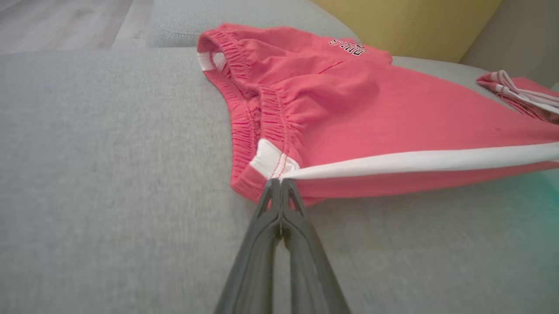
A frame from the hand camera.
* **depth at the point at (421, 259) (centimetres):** 13
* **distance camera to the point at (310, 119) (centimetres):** 17
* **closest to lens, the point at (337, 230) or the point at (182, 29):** point at (337, 230)
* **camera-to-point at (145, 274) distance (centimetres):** 10
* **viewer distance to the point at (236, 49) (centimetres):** 19
